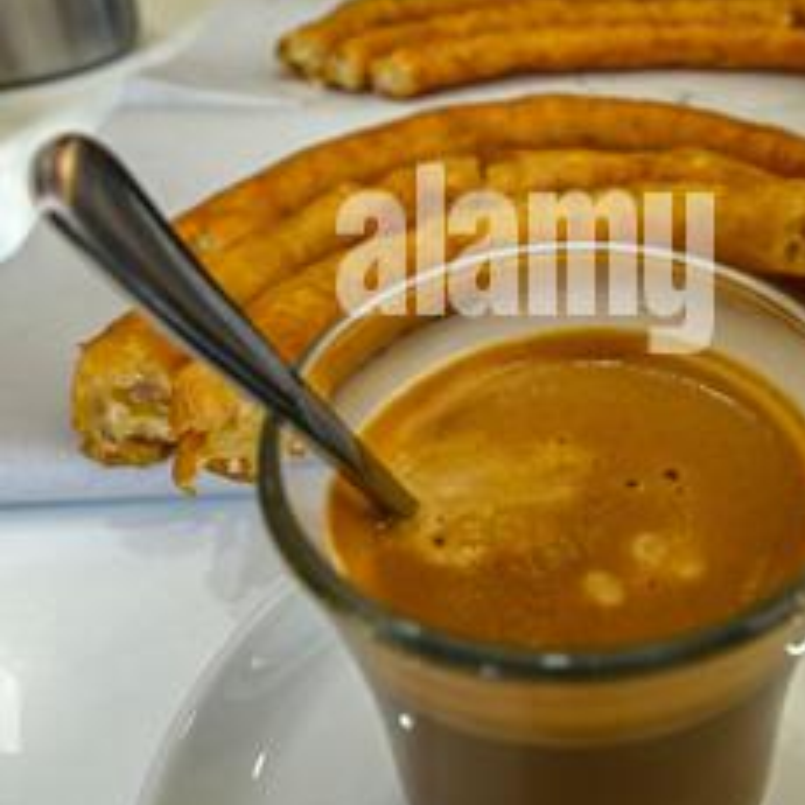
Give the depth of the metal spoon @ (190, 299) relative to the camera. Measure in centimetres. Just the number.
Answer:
15.9
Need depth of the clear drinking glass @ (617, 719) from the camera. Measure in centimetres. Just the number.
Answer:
15.5
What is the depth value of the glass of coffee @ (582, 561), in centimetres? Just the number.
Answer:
17.3
